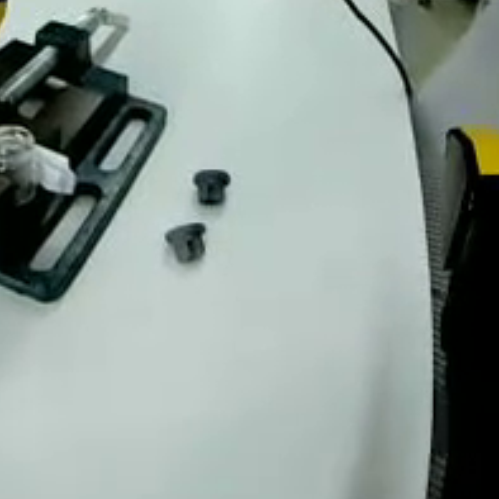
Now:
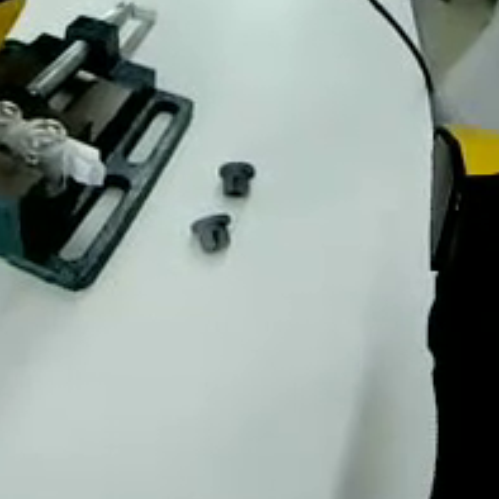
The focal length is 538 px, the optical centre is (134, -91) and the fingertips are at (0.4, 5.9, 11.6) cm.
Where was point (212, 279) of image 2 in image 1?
[188, 289]
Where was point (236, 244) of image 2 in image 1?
[212, 253]
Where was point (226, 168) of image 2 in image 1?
[201, 176]
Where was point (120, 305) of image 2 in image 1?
[94, 315]
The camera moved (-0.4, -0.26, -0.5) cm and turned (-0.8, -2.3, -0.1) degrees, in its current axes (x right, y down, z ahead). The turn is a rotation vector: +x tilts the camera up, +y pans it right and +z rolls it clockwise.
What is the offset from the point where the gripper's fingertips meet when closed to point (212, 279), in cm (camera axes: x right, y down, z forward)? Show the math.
Same point in image 1: (188, 289)
Lens distortion: too large to triangulate
Depth by eye ≈ 19.8 cm
Right of the camera ≈ 3.5 cm
Down from the camera ≈ 16.7 cm
Offset = (right, down, depth) - fingertips = (3.5, 16.7, 19.8) - (0.4, 5.9, 11.6) = (3.1, 10.8, 8.2) cm
Between the fingers? no
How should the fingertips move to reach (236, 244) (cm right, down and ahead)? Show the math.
Same point in image 1: (212, 253)
Lens distortion: too large to triangulate
Depth by eye ≈ 22.0 cm
Right of the camera ≈ 5.0 cm
Down from the camera ≈ 16.3 cm
Offset = (right, down, depth) - fingertips = (5.0, 16.3, 22.0) - (0.4, 5.9, 11.6) = (4.6, 10.4, 10.4) cm
Between the fingers? no
